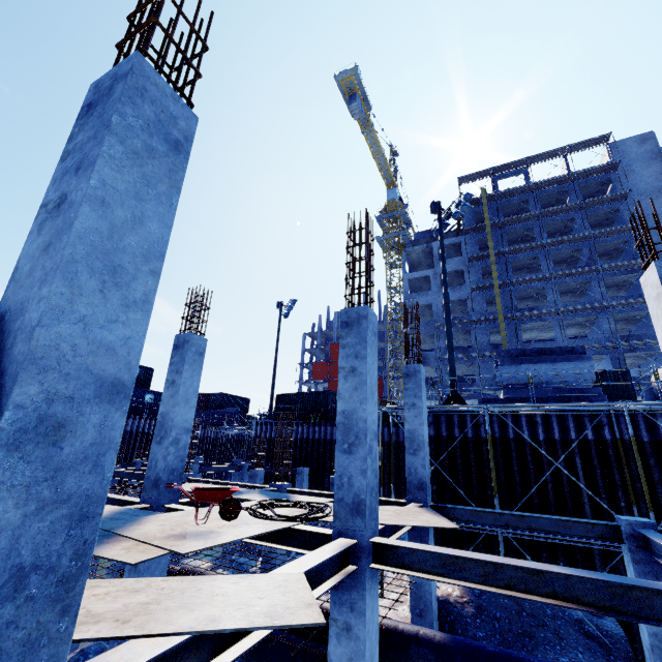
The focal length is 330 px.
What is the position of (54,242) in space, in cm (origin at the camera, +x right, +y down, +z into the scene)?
(-168, -54, 201)

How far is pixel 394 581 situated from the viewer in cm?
1252

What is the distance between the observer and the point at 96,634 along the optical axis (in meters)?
2.42

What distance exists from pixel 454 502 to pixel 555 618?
4.19m

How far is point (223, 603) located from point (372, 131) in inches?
2474

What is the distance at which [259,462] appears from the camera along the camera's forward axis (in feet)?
61.4

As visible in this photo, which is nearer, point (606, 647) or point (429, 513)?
point (429, 513)

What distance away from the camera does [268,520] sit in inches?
240

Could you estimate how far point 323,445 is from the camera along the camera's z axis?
2477cm

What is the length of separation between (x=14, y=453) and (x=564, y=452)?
49.2ft

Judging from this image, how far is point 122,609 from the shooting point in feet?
9.15

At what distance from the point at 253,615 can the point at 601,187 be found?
171 feet

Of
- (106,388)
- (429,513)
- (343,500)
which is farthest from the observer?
(429,513)

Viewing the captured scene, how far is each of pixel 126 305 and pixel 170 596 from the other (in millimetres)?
2773

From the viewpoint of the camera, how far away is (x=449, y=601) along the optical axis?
33.5 ft

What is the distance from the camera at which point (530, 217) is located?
38.5 metres

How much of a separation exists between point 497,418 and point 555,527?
5.29m

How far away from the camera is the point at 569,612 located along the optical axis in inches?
384

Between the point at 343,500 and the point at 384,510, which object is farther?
the point at 384,510

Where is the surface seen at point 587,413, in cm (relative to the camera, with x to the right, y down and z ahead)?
(926, 298, 1198)

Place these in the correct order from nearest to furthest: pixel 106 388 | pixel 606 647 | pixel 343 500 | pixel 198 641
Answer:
pixel 106 388 < pixel 198 641 < pixel 343 500 < pixel 606 647

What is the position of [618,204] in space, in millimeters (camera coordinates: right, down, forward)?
(30812, -13602, 35531)
